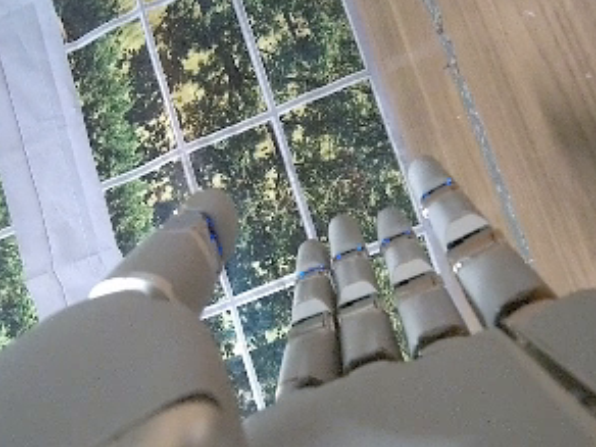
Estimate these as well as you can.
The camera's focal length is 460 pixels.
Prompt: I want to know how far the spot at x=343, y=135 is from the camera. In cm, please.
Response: 59.8 cm

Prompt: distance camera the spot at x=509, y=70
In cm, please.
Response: 23.2 cm

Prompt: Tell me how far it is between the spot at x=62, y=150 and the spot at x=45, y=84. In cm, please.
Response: 9.5 cm

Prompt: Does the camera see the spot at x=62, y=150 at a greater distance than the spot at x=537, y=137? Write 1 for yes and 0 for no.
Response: 1

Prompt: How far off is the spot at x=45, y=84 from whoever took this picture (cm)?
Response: 70.2 cm

